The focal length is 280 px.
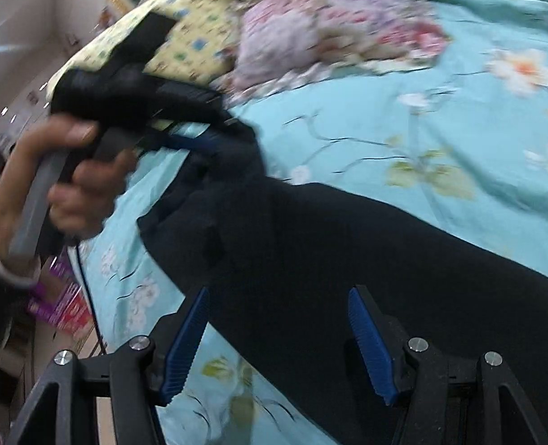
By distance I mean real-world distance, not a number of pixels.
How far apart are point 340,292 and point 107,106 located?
196mm

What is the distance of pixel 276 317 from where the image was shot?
0.621 ft

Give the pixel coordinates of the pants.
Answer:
[370,280]

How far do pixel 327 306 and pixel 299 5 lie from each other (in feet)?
1.61

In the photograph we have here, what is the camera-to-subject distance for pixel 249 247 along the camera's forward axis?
238 millimetres

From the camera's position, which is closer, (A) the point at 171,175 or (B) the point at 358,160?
(B) the point at 358,160

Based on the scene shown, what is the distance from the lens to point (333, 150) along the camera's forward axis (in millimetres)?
282

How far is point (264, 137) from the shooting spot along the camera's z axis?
1.238 feet

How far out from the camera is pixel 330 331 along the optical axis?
16.2 cm

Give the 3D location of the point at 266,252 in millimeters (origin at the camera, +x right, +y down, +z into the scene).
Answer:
(-6, 25, 226)

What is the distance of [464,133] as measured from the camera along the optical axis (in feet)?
0.65

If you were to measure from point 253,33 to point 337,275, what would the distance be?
51.5cm

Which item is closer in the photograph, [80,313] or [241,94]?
[241,94]

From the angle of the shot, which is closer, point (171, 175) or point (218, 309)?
point (218, 309)

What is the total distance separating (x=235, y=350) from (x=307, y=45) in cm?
44.7

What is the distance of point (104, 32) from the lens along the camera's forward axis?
1.725ft

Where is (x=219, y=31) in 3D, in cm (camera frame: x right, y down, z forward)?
(-13.3, -45.7, 53.7)

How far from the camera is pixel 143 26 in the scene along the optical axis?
140 mm

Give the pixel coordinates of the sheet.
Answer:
(528, 137)
